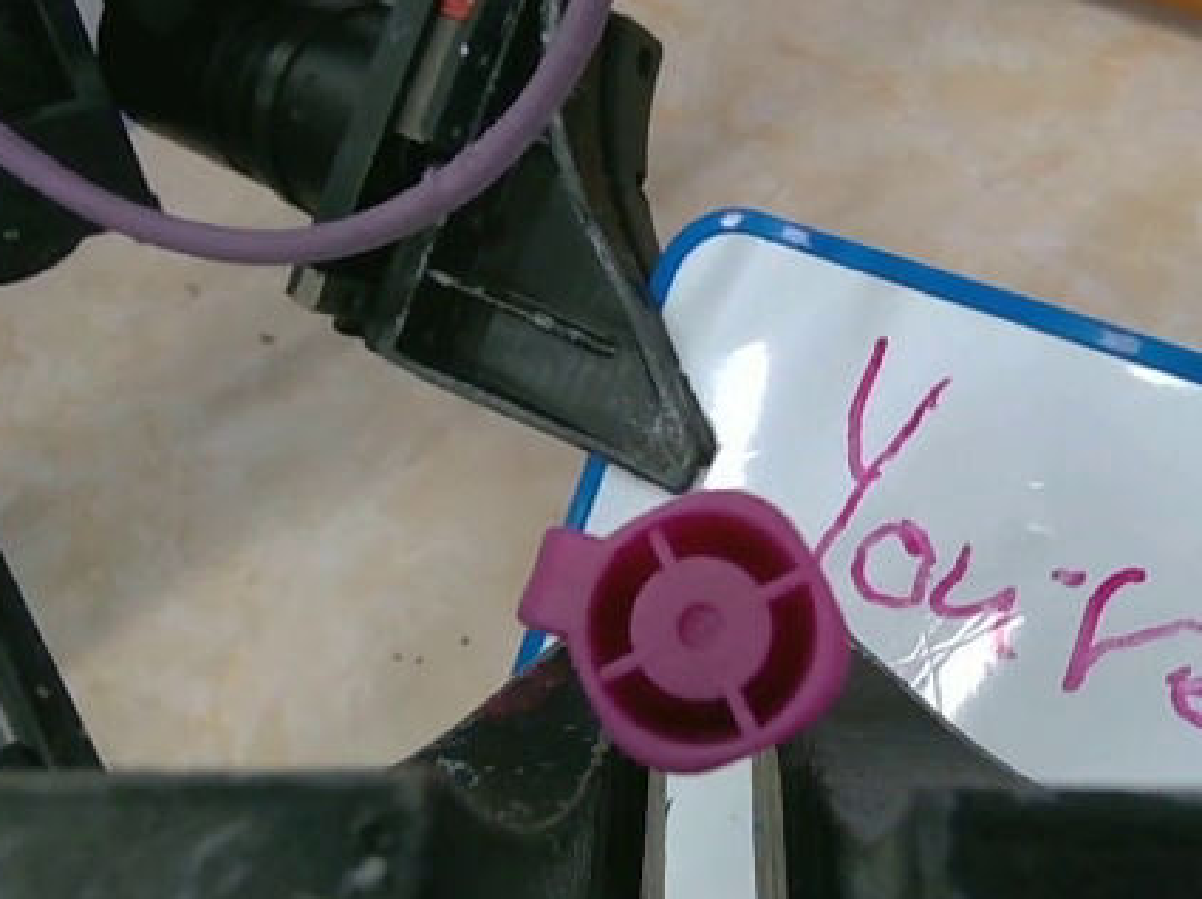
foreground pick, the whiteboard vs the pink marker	pink marker
